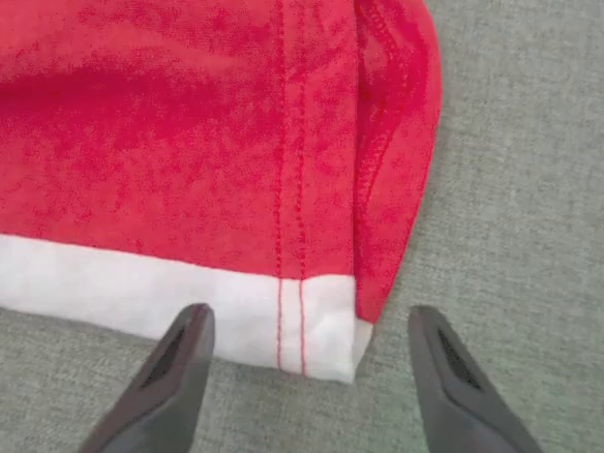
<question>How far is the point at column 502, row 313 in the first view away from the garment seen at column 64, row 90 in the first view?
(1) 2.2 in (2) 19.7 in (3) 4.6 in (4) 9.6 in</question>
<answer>(3)</answer>
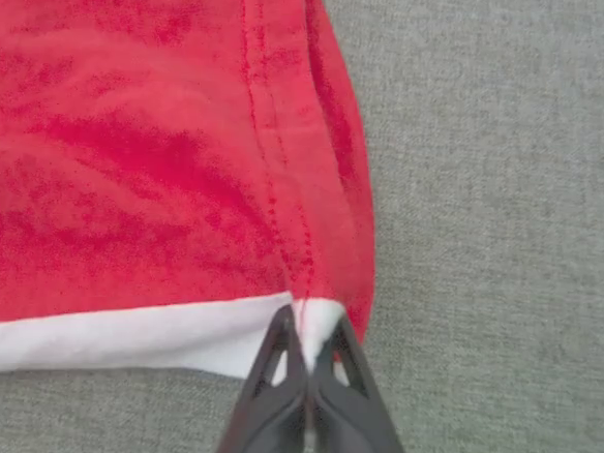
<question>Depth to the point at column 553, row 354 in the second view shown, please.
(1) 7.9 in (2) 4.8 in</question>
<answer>(2)</answer>
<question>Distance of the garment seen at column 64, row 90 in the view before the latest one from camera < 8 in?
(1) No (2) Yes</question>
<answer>(2)</answer>
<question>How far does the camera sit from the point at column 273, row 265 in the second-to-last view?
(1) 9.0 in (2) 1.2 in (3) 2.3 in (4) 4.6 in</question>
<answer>(4)</answer>
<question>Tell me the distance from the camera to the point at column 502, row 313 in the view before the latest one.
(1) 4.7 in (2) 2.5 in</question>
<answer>(1)</answer>
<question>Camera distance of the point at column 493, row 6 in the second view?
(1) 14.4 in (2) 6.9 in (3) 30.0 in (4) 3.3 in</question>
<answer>(2)</answer>
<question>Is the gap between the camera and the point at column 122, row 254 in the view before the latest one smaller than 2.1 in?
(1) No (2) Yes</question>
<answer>(1)</answer>
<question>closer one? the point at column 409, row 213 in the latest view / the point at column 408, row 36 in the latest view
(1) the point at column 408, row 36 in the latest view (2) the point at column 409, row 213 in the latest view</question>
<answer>(2)</answer>
